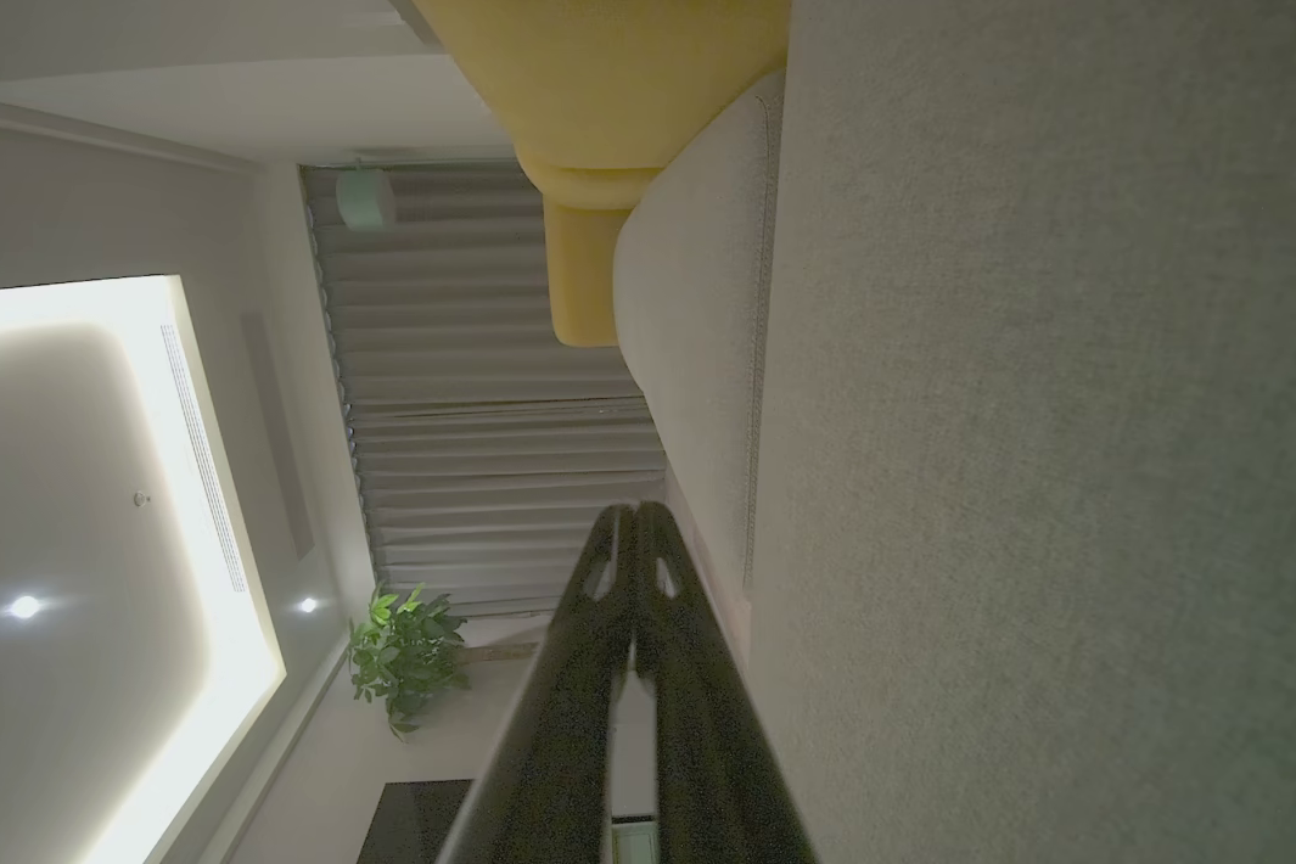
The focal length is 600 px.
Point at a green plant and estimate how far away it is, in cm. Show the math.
Position in the image: (403, 650)
Endpoints: (354, 693), (449, 614)
Size in the image = sqrt((449 - 354)^2 + (693 - 614)^2) = 124 px
Actual size: about 69.0 cm
Distance = focal length * actual size / size in the image = 600 * 69.0 / 124 = 333.9 cm
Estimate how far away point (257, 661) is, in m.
3.21
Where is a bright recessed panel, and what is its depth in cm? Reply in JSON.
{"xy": [33, 475], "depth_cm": 193.3}
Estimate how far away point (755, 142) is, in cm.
53.4
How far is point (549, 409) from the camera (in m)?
3.87
